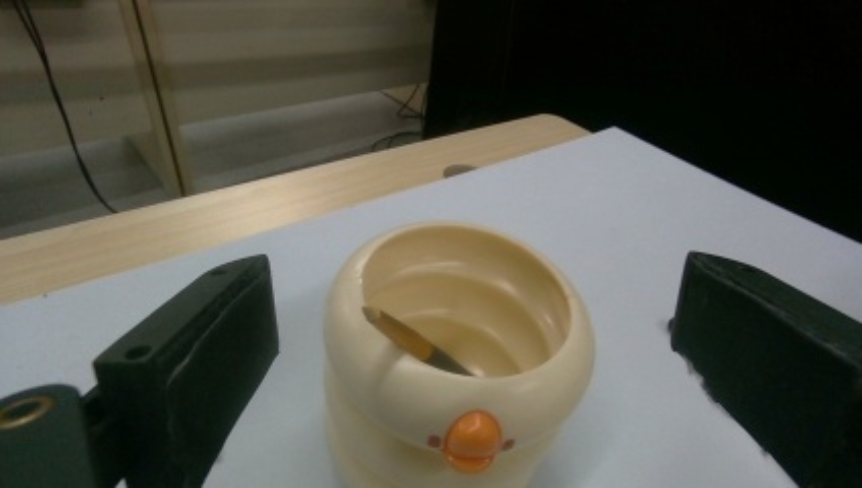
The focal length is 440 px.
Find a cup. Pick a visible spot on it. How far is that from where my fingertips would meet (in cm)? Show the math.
Where the fingertips would meet: at (469, 273), depth: about 11.4 cm
Cup: at (429, 428), depth: about 13.0 cm
Forward = object depth - fingertip depth = 13.0 - 11.4 = 1.6 cm
Right of the fingertips: about -1.0 cm
Down from the fingertips: about 4.7 cm
Total distance = sqrt(forward^2 + right^2 + down^2) = sqrt(1.6^2 + (-1.0)^2 + 4.7^2) = 5.1 cm
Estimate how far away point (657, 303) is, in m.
0.32
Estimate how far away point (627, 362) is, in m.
0.27
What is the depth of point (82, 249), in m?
0.31
